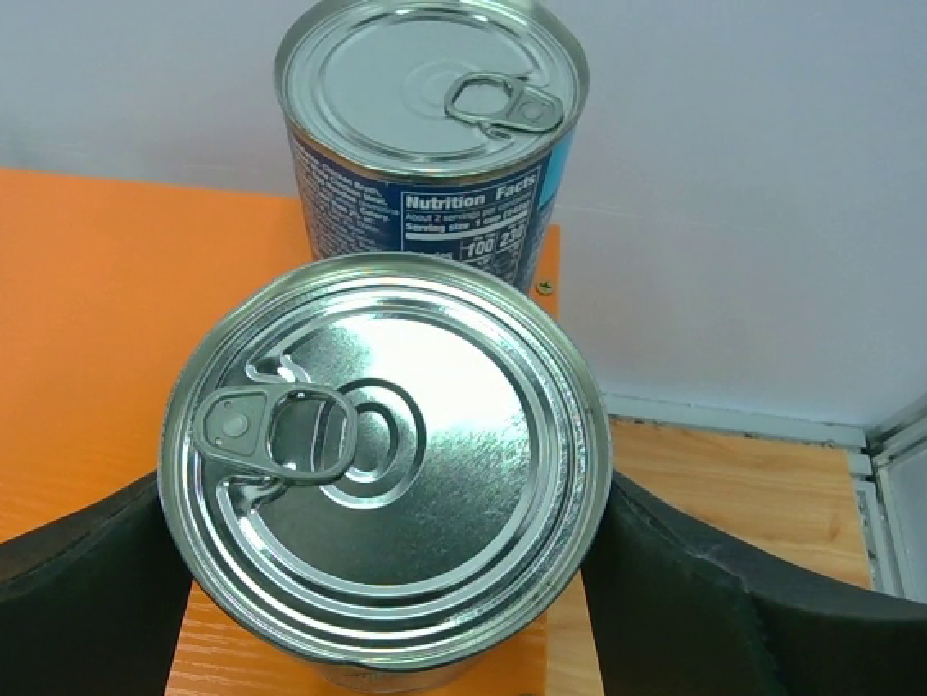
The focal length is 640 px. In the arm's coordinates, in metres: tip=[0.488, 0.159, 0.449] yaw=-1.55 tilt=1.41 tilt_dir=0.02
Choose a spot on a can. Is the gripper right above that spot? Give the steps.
Can: pixel (431, 110)
Where the gripper would land: (390, 472)
Error right in the image ≈ 0.010 m
Error up in the image ≈ 0.090 m
Image right, in the arm's axes = (cos(yaw), sin(yaw)) = (cos(-1.55), sin(-1.55)) = (0.021, -1.000)
Image up, in the arm's axes = (-sin(yaw), cos(yaw)) = (1.000, 0.021)
Move = error right × image right + error up × image up = 0.010 × (0.021, -1.000) + 0.090 × (1.000, 0.021) = (0.090, -0.008) m
Target = tip + move = (0.488, 0.159) + (0.090, -0.008) = (0.578, 0.151) m
Length of the move = √(0.090² + (-0.008)²) = 0.090 m
Lined up (within 0.02 m)? 0.090 ≥ 0.02, so no
